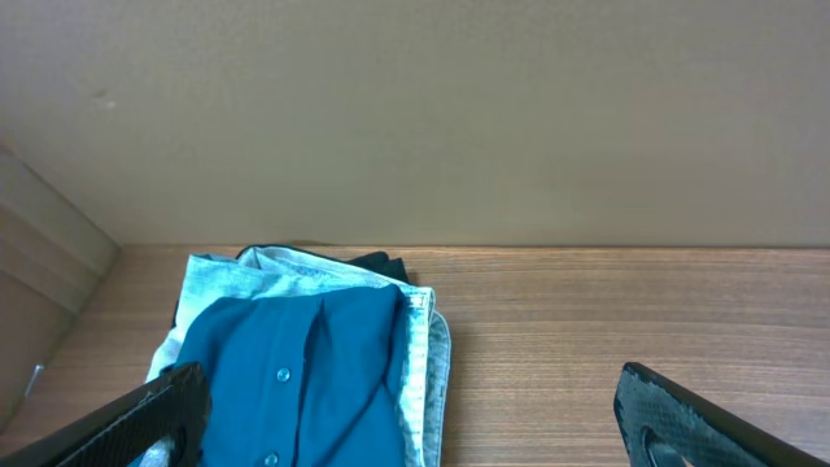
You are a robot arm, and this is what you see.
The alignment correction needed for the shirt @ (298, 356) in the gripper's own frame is 9.5 cm to the left and 16.8 cm down.
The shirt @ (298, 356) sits 27.3 cm from the gripper's fingertips.
